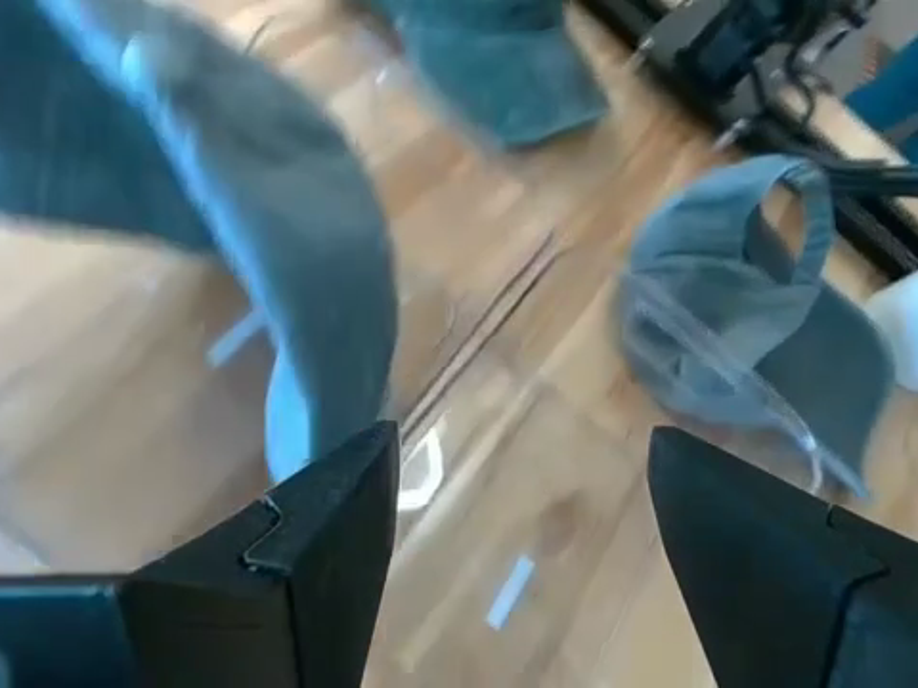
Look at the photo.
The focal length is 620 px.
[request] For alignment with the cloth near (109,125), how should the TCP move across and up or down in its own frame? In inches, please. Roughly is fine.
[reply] 6 in to the left; 2 in up
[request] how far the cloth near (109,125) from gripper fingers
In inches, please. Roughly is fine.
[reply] about 8 in
